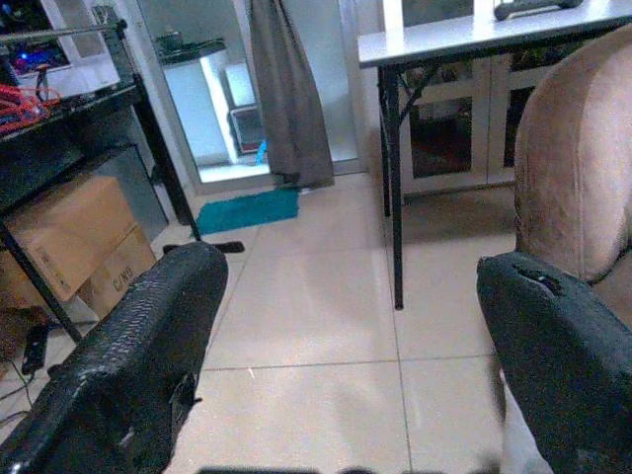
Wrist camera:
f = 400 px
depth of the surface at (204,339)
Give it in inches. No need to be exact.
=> 3 in or so.
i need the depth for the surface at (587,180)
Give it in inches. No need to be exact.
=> 22 in, roughly.
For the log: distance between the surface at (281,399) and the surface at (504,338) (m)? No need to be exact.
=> roughly 0.97 m
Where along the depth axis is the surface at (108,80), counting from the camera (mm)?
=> I'd say 1323 mm.
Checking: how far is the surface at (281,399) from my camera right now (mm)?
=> Roughly 972 mm from the viewpoint.
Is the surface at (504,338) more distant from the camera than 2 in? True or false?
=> true
